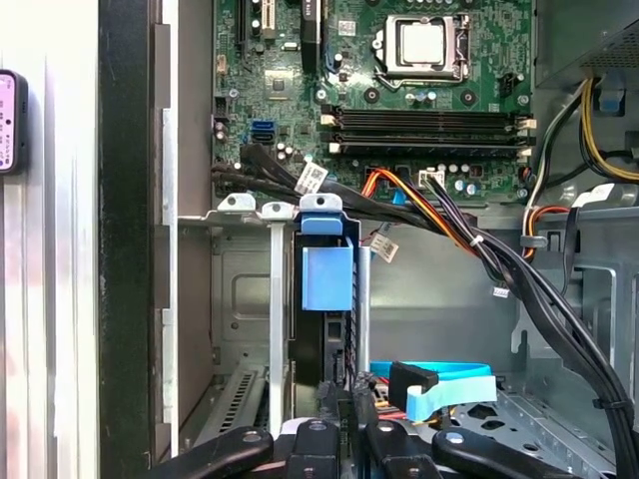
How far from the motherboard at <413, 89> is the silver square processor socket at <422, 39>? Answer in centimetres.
3.7 centimetres
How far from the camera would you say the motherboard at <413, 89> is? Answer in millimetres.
303 millimetres
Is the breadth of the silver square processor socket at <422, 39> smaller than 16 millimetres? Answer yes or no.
no
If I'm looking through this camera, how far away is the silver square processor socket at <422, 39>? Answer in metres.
0.299 metres
